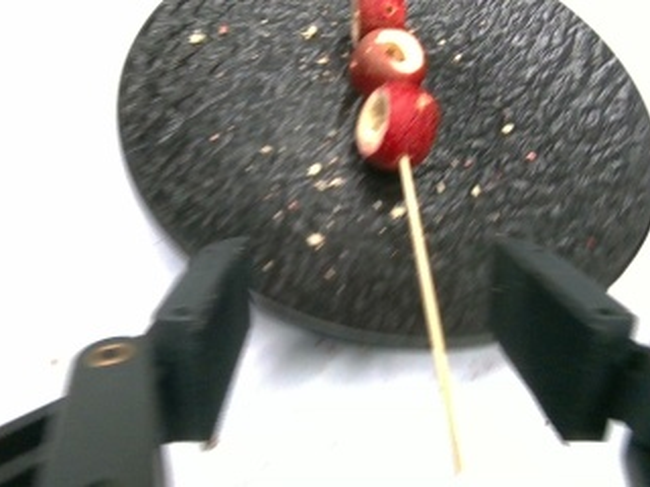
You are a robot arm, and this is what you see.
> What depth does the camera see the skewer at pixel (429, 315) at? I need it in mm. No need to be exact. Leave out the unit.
131
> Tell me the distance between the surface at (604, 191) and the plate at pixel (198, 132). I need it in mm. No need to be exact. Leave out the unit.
152
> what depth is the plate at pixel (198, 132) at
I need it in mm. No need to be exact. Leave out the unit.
162
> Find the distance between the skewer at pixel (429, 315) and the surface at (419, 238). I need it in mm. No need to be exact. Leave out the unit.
31
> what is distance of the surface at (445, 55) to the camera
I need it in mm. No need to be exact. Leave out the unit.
203
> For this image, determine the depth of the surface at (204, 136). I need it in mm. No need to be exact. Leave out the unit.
162
